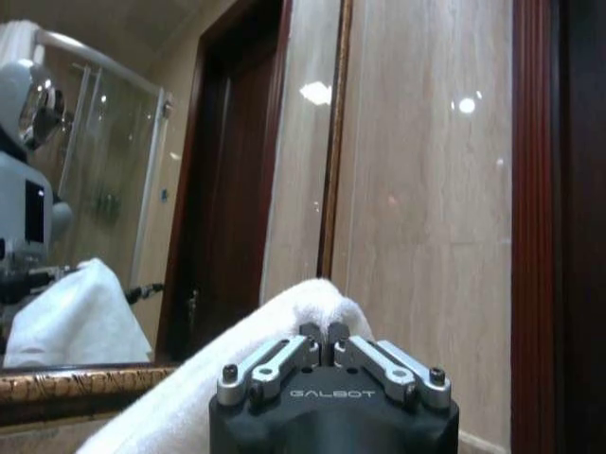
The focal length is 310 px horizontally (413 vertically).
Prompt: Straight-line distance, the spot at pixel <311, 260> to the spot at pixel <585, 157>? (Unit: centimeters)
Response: Around 62.9 cm.

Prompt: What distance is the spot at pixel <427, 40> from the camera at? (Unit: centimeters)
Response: It's 78.1 cm away.

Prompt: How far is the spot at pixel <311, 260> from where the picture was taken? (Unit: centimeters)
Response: Around 88.1 cm.

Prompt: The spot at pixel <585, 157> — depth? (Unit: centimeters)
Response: Depth: 61.0 cm.

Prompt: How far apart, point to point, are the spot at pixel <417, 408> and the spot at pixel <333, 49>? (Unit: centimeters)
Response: It comes to 98.4 cm.

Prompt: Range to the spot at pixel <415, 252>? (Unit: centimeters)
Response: It's roughly 71.6 cm from the lens.

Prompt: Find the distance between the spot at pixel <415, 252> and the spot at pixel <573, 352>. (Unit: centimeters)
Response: It comes to 30.9 cm.

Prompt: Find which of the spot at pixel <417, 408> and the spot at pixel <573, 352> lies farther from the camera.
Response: The spot at pixel <573, 352> is more distant.

